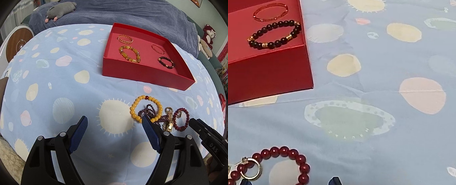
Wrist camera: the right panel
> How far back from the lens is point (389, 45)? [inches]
About 9.3 in.
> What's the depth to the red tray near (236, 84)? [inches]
About 6.5 in.
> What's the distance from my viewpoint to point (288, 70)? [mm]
About 169 mm.
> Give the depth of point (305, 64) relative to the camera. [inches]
About 6.6 in.
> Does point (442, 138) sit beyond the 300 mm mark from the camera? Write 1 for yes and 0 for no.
0
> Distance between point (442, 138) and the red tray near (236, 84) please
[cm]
About 18.3 cm.
